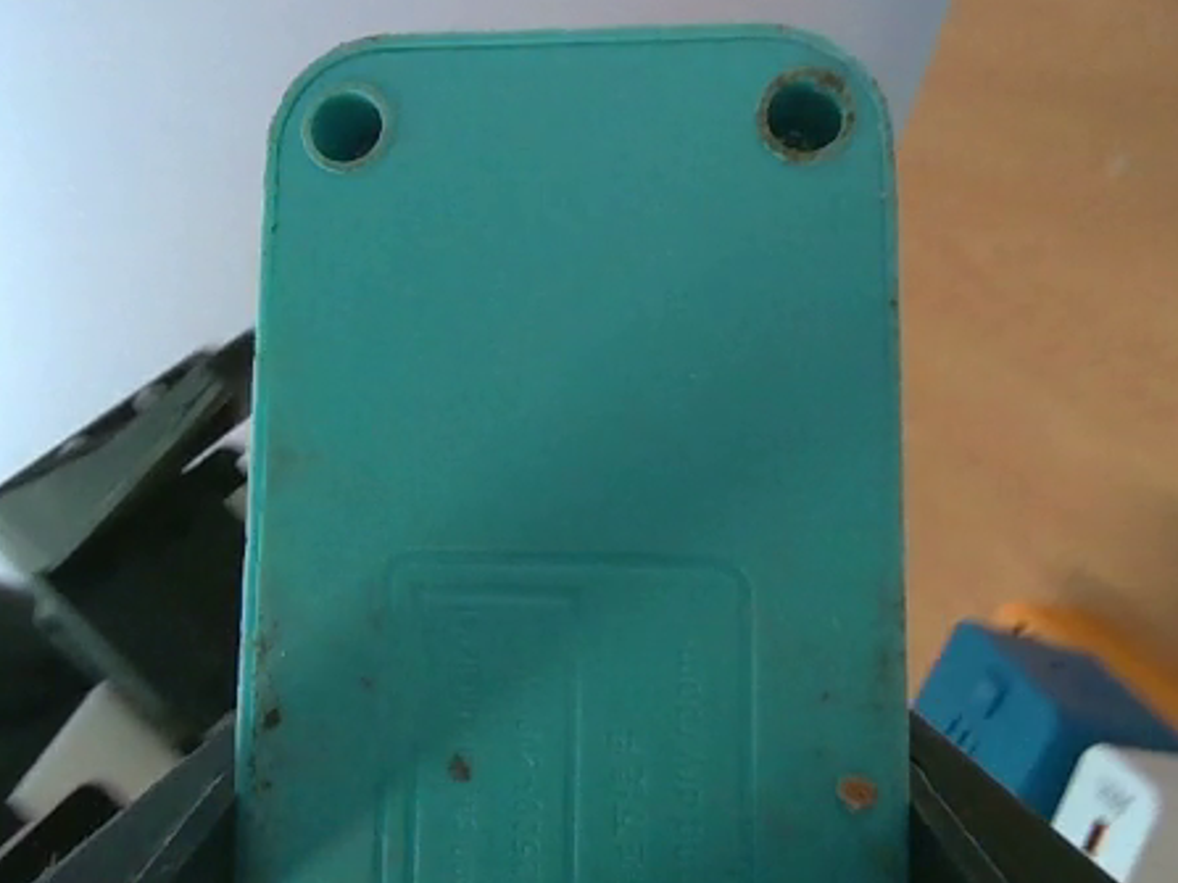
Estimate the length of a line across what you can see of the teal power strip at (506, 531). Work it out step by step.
True size ≈ 5.0 cm
Opposite edges: (251, 531), (899, 531)
Apparent size = 899 − 251 = 648 px
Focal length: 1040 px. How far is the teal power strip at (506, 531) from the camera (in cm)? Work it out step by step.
Distance from the camera = focal length × true size / apparent size = 1040 × 5.0 / 648 = 8.0 cm
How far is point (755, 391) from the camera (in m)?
0.08
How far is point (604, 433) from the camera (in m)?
0.08
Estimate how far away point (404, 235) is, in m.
0.08
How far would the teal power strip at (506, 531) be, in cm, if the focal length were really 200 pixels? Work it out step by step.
Distance from the camera = focal length × true size / apparent size = 200 × 5.0 / 648 = 1.5 cm
